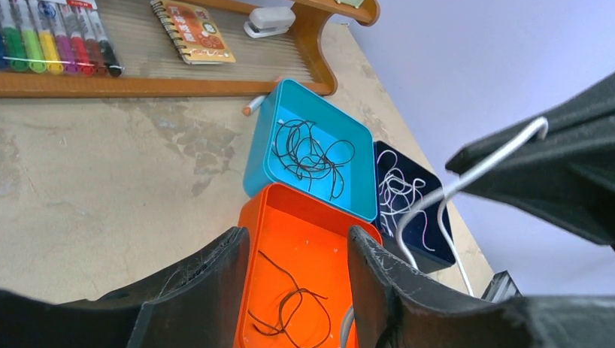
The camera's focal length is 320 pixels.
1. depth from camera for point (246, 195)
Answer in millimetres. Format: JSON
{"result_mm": 413}
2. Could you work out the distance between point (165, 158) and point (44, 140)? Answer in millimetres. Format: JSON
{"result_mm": 108}
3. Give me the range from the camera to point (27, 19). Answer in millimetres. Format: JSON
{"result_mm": 314}
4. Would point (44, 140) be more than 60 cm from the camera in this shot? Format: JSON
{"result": false}
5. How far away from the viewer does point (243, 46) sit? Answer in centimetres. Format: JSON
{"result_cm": 52.4}
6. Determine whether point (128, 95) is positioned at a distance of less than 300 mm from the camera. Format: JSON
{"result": false}
